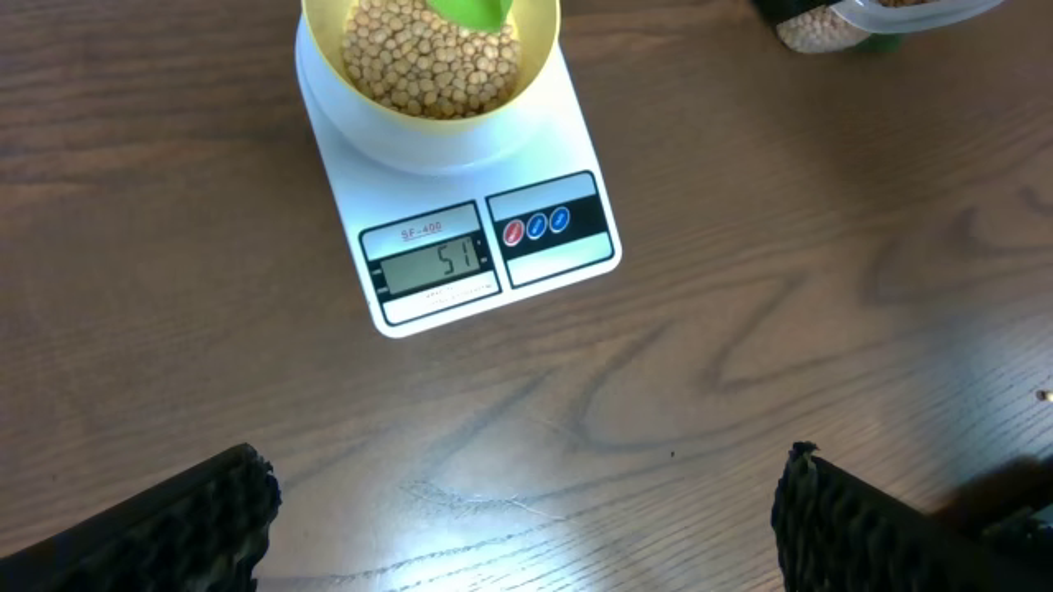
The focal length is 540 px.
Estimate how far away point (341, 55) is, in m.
0.272
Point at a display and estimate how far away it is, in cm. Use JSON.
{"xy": [430, 265], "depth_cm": 30.2}
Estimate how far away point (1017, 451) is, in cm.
39.1
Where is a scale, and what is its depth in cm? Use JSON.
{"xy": [481, 232], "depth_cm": 30.7}
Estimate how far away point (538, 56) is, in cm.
27.0
